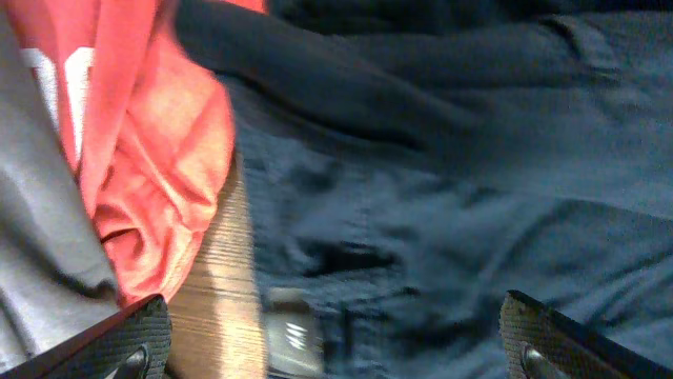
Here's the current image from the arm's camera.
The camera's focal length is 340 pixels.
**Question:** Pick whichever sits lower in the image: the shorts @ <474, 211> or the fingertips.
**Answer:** the fingertips

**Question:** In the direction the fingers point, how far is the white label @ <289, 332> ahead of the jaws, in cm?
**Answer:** 6.5 cm

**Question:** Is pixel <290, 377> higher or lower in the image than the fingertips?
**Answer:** lower

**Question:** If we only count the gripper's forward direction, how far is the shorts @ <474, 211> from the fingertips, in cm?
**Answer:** 8.0 cm

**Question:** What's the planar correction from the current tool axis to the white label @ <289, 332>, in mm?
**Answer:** left: 26 mm / down: 82 mm

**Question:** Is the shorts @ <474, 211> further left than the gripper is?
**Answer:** nope

